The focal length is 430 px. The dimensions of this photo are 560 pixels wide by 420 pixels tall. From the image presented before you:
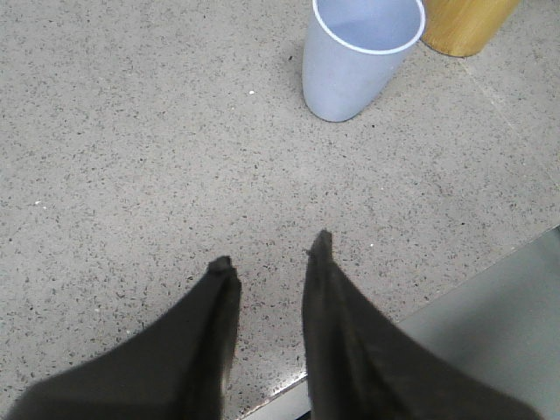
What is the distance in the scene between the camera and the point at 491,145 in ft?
1.278

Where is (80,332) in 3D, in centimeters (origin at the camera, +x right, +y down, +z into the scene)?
(-13.4, 9.5, 28.9)

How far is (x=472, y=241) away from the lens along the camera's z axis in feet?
1.149

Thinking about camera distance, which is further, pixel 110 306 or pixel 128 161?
pixel 128 161

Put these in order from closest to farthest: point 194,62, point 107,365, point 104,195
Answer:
point 107,365 < point 104,195 < point 194,62

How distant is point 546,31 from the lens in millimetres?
456

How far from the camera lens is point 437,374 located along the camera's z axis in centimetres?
6.8

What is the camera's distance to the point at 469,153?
38.4 cm

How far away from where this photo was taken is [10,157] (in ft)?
1.085

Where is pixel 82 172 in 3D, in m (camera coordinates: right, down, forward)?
(-0.153, -0.014, 0.333)

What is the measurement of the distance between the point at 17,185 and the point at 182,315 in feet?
0.976

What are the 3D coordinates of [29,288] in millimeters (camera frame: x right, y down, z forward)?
(-172, 67, 296)

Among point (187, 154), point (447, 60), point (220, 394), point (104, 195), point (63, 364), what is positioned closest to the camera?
point (220, 394)

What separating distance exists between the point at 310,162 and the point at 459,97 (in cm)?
16.4

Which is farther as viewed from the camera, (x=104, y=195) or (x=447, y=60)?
(x=447, y=60)

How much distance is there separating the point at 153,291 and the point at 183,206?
2.65 inches

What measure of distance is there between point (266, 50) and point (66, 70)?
17.5 cm

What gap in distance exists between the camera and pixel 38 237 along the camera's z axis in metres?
0.310

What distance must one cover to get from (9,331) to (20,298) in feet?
0.070

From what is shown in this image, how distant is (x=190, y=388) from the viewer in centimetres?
6.5

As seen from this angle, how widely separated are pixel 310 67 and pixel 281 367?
217mm

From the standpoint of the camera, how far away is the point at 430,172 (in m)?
0.371

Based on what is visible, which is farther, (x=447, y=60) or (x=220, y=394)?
(x=447, y=60)
